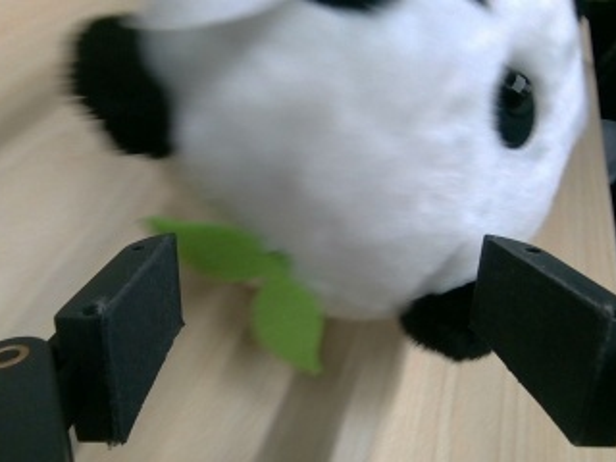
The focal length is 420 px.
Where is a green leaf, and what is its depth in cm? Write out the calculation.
Position in the image: (289, 318)
Opposite edges: (285, 359), (291, 278)
Size in pixels = √((291 - 285)² + (359 - 278)²) = 81 px
True size ≈ 2.1 cm
Distance = focal length × true size / size in pixels = 420 × 2.1 / 81 = 10.9 cm
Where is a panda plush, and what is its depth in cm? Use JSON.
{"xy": [368, 122], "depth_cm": 8.8}
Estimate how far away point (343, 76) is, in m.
0.086
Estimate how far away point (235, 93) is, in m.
0.087
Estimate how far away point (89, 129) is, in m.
0.172
